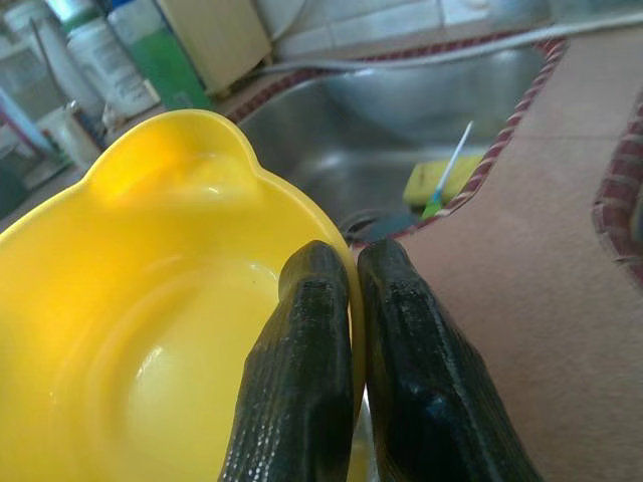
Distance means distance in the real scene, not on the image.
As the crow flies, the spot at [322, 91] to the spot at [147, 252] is 19.8 in.
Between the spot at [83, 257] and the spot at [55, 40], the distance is 34.0 in.
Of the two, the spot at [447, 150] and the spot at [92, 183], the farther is the spot at [447, 150].
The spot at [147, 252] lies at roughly 6.2 in from the camera.
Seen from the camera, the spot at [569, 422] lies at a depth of 5.3 in.
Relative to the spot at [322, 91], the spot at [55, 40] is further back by 7.2 in.
